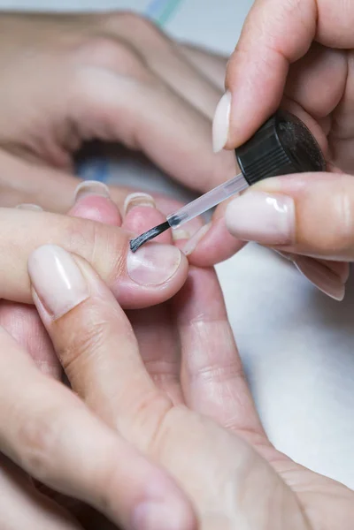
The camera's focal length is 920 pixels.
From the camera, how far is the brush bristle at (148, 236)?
Maybe 18.4 centimeters.
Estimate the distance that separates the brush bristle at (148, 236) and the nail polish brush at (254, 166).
Close to 2.8 centimeters.
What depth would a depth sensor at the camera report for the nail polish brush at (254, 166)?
About 16.9 centimeters.
